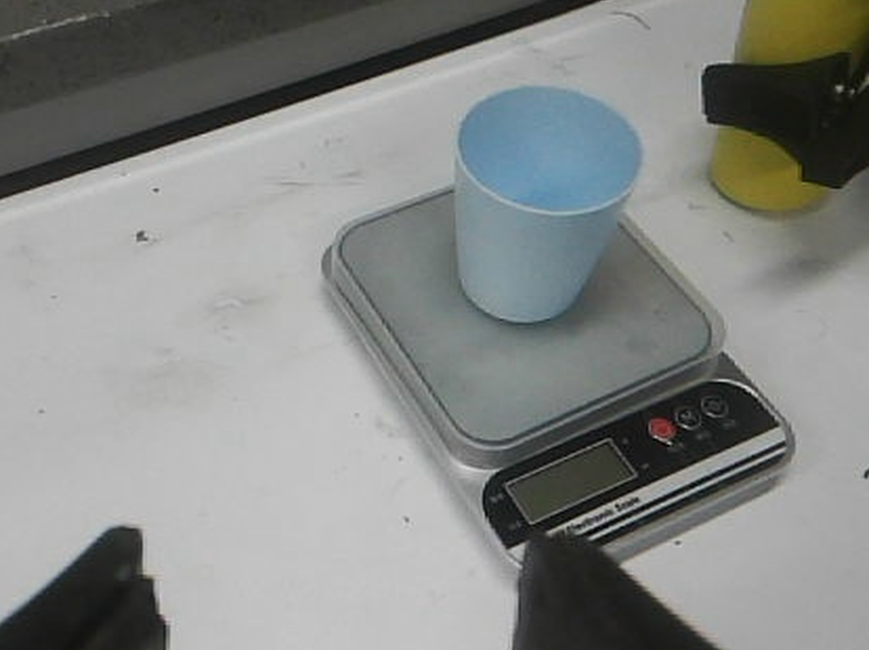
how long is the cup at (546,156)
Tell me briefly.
9.8 centimetres or so.

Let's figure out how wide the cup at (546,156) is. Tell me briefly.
Probably around 6.6 centimetres.

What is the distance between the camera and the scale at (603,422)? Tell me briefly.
Close to 44.9 centimetres.

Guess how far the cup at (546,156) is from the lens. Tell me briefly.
About 44.2 centimetres.

